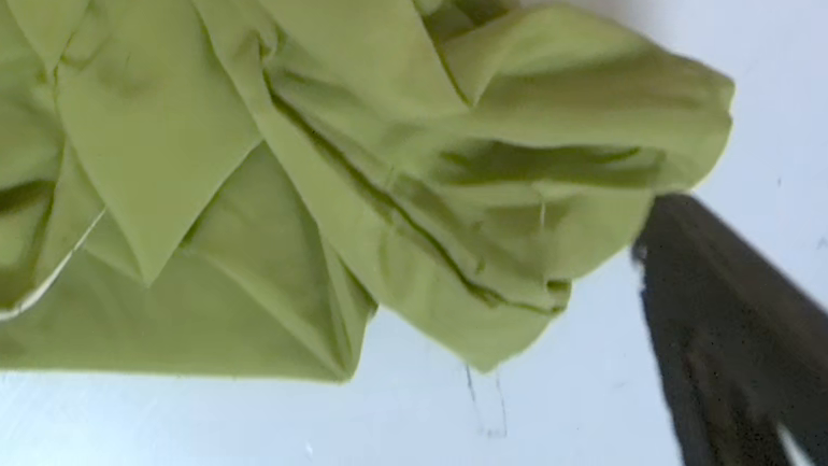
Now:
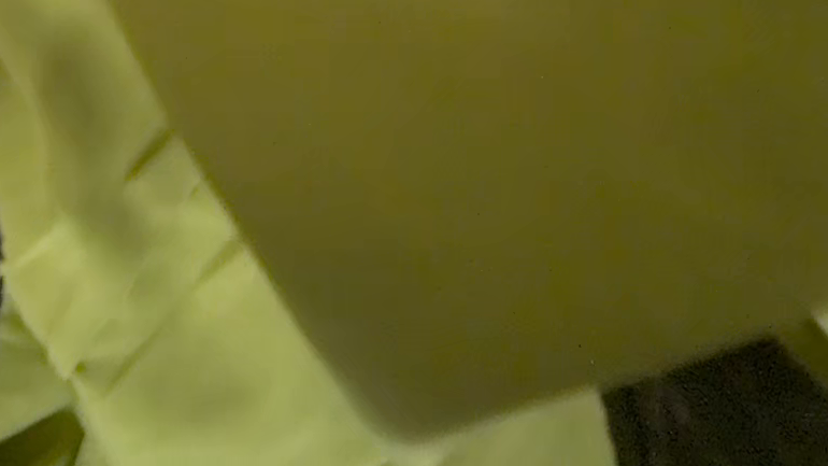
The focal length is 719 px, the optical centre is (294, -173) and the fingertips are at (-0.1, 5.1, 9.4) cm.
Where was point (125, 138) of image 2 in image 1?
out of view
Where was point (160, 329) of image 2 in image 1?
[105, 41]
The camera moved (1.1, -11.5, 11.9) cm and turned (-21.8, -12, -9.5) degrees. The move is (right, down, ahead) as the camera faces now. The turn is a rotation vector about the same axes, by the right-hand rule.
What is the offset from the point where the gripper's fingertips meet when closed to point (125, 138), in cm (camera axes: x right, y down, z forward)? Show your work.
Same point in image 1: out of view, so can't triangulate
Estimated depth: about 11.1 cm
Right of the camera: about -2.6 cm
Down from the camera: about 4.5 cm
From the fingertips = (right, down, depth) - fingertips = (-2.6, 4.5, 11.1) - (-0.1, 5.1, 9.4) = (-2.5, -0.6, 1.7) cm
If I closed now, would that point be between the fingertips? no
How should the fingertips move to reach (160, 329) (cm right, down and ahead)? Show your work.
Same point in image 1: (105, 41)
Lens distortion: small
Without the rotation = (105, 41) rotated by (21.8, 12, 9.5) degrees = (256, -260)
Parallax in y = -260 - 329 = -589 px
Pixels from centre = -260 - (-173) = -87 px
Depth = (focal length * move down - pixels from centre * move ahead) / parallax = (719 * (-11.5) - (-87) * 11.9) / (-589) = (-8268.5 - (-1035.3)) / (-589) = -7233.2 / (-589) = 12.3 cm
Right of the camera: about -2.3 cm
Down from the camera: about 8.0 cm
From the fingertips = (right, down, depth) - fingertips = (-2.3, 8.0, 12.3) - (-0.1, 5.1, 9.4) = (-2.2, 2.9, 2.9) cm
If I closed now, would that point be between the fingertips? no
